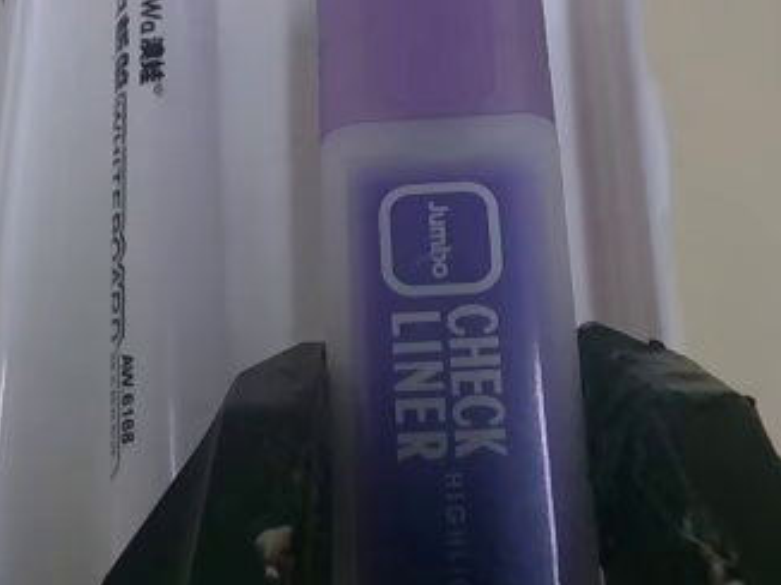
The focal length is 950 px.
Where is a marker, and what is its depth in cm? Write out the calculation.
Pixel: (168, 212)
Opposite edges: (113, 141), (216, 141)
Size in pixels = 216 - 113 = 103 px
Physical size ~ 1.4 cm
Depth = focal length * physical size / size in pixels = 950 * 1.4 / 103 = 12.9 cm
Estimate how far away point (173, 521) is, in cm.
6.8
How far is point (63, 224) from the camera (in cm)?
13.7
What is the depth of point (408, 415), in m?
0.083
